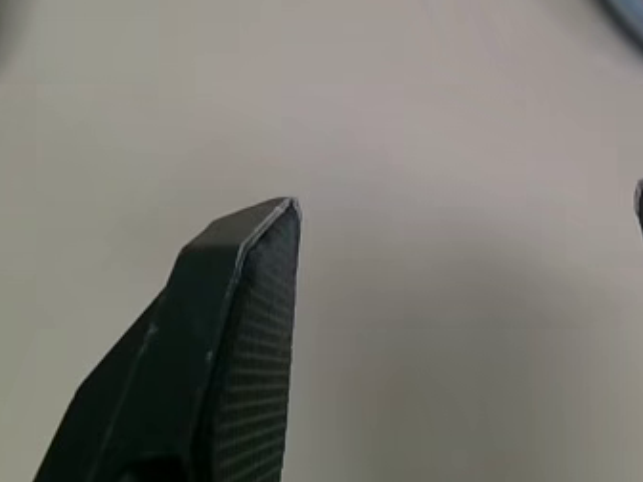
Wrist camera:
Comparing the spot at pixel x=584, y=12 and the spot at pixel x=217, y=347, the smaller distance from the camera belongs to the spot at pixel x=217, y=347.
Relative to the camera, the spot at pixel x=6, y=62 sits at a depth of 24.8cm.
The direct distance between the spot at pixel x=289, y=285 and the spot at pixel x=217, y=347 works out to 2.7cm.
